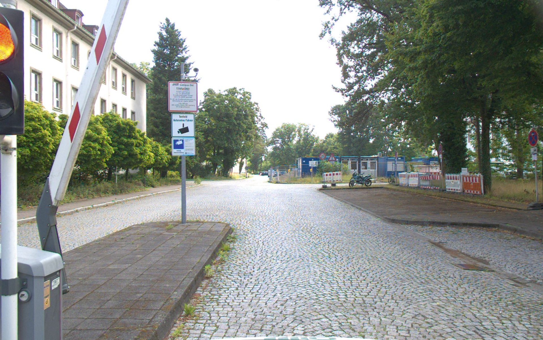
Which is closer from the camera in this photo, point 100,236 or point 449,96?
point 100,236

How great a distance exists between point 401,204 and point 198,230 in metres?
13.2

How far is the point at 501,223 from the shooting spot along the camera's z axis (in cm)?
1302

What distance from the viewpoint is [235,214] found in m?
16.0

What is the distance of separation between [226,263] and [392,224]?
8459 mm

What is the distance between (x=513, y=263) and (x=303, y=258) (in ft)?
12.9

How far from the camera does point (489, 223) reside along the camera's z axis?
13.2 meters

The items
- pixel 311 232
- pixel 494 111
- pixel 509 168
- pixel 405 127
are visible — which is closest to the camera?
pixel 311 232

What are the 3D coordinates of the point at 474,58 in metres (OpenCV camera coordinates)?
(7.66, -4.00, 17.63)

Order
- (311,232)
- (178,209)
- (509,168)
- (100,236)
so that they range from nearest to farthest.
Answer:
1. (100,236)
2. (311,232)
3. (178,209)
4. (509,168)

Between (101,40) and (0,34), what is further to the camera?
(101,40)

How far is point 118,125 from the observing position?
29.6 meters

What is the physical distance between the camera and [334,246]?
9.79 m

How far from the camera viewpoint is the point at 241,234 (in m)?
11.1

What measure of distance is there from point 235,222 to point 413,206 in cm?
981

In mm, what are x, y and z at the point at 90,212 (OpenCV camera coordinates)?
(-7834, 1801, 19341)

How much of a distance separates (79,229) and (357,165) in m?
47.9

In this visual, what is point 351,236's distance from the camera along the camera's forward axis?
11.5 meters

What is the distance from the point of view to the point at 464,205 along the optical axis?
64.8 feet

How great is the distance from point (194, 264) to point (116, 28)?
459cm

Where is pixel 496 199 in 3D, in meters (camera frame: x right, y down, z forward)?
(10.49, 1.44, 21.74)

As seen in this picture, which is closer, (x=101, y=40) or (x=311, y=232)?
(x=101, y=40)

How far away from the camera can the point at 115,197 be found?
87.8 ft
